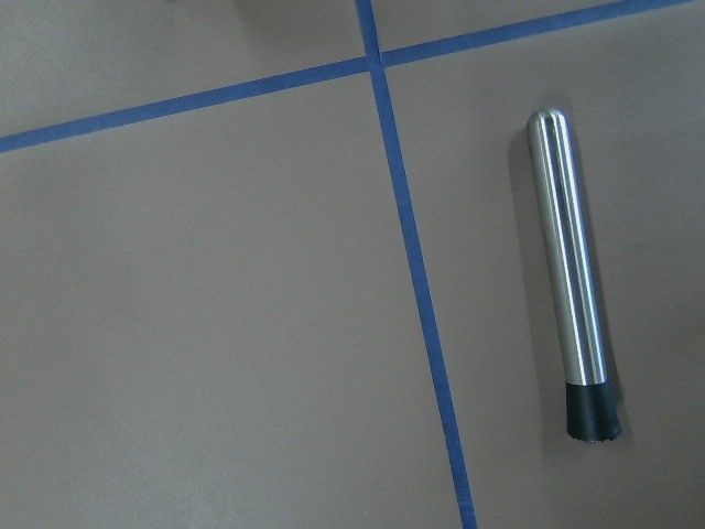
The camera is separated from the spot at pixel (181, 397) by 13.7 inches.
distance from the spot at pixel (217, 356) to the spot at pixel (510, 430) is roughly 8.0 inches
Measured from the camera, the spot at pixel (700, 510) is 13.6 inches away.
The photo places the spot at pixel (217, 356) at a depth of 13.6 inches.
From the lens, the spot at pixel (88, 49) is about 13.2 inches away.
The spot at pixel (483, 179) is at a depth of 13.2 inches.
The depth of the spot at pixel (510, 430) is 13.6 inches.
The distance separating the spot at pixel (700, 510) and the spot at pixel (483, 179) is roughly 10.7 inches.
